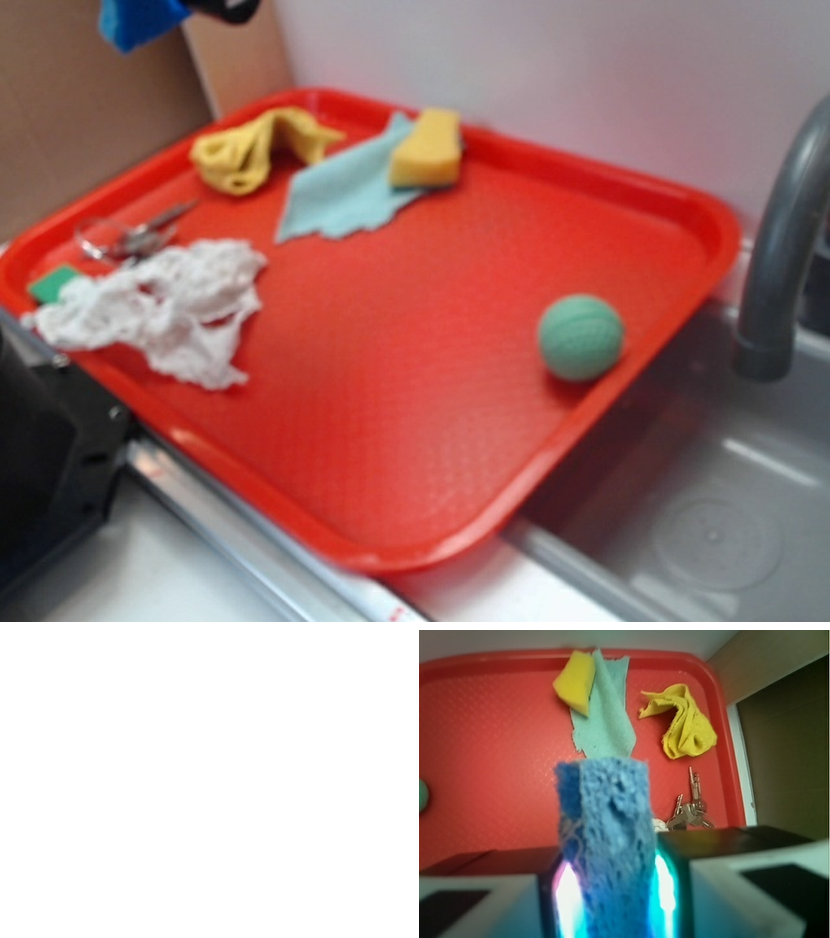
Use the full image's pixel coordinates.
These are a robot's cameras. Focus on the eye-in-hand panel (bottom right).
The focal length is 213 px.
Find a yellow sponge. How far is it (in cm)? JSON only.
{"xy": [575, 687], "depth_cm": 21.0}
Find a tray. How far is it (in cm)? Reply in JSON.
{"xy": [496, 759], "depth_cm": 21.8}
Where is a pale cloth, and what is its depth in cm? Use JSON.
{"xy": [608, 712], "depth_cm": 23.1}
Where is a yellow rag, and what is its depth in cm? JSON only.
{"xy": [685, 723], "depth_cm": 23.7}
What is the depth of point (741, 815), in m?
0.27
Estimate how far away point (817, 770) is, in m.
0.21
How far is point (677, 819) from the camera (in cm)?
25.4
